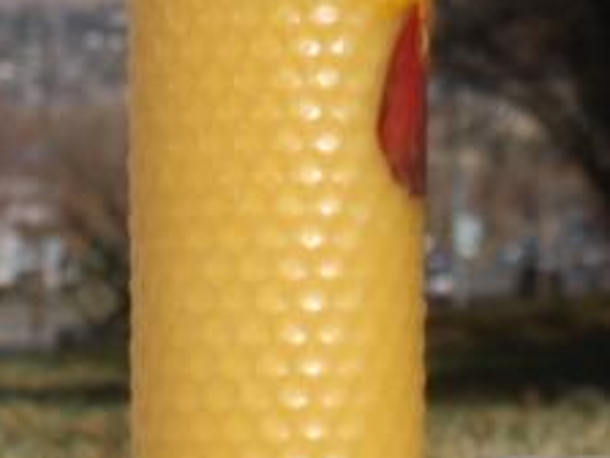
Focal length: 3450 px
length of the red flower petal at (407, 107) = 3 cm.
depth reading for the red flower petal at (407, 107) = 53 cm.
